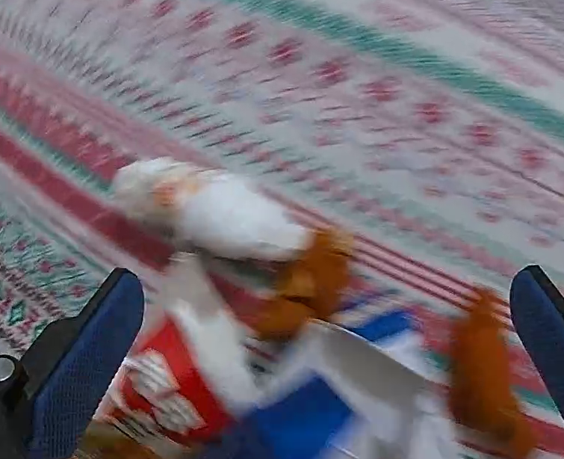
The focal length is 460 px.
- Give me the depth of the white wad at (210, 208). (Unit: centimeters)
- 19.0 cm.
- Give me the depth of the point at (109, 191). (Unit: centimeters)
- 22.9 cm.
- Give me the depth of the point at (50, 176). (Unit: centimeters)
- 23.4 cm.
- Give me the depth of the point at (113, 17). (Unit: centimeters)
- 25.9 cm.
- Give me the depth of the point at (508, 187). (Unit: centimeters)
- 20.8 cm.
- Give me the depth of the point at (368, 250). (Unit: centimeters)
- 21.1 cm.
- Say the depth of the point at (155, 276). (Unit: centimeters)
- 21.5 cm.
